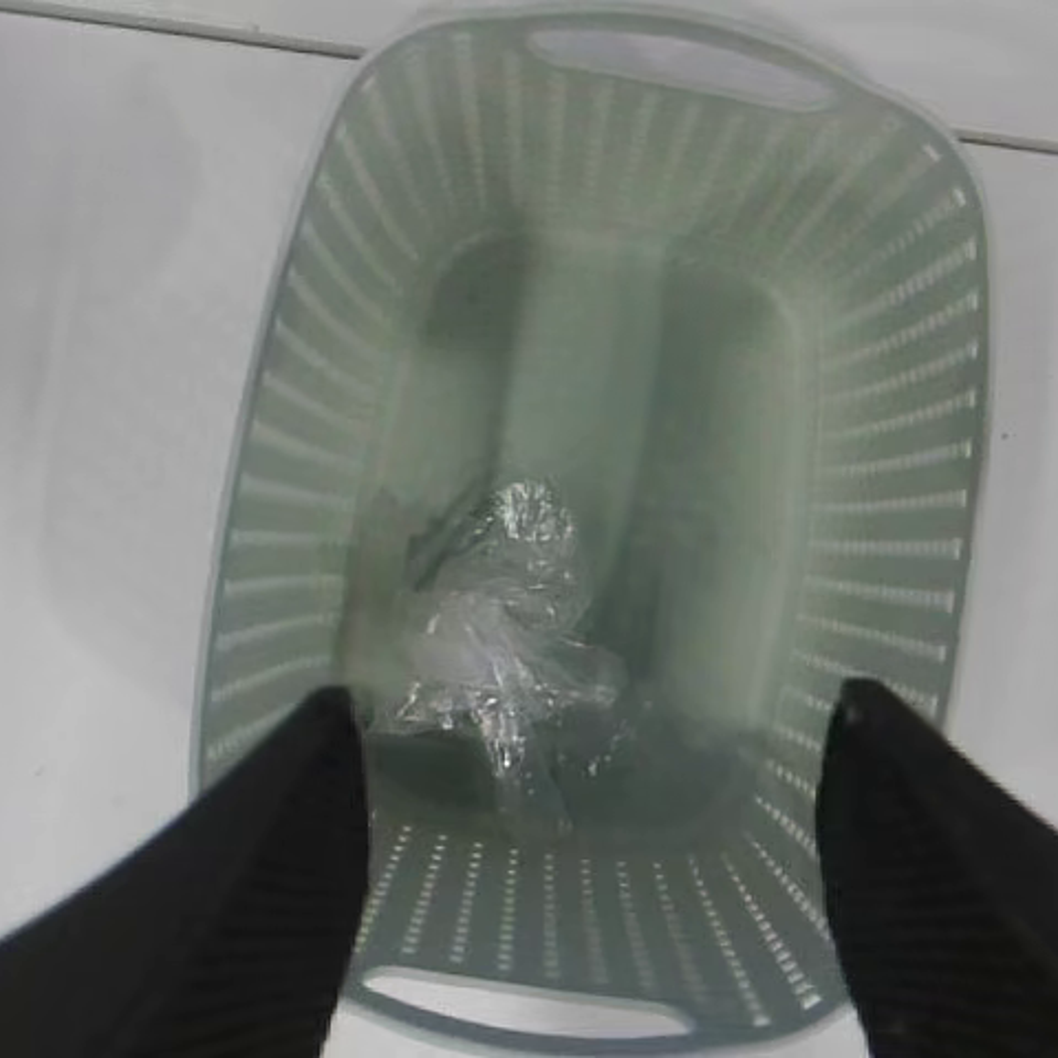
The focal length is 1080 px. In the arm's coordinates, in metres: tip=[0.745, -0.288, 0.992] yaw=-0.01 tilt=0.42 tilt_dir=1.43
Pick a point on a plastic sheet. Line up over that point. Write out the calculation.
Plastic sheet: pixel (497, 640)
Going straight down, the gripper lands at: (540, 580)
Error right in the picture ≈ -0.011 m
Error up in the picture ≈ -0.014 m
Picture right, in the arm's axes = (cos(yaw), sin(yaw)) = (cos(-0.01), sin(-0.01)) = (1.000, -0.010)
Picture up, in the arm's axes = (-sin(yaw), cos(yaw)) = (0.010, 1.000)
Move = error right · picture right + error up · picture up = -0.011 · (1.000, -0.010) + (-0.014) · (0.010, 1.000) = (-0.011, -0.014) m
Goal = tip + move = (0.745, -0.288) + (-0.011, -0.014) = (0.734, -0.302) m
Distance to move = √((-0.011)² + (-0.014)²) = 0.018 m
Already lined up (within 0.02 m)? 0.018 < 0.02, so yes
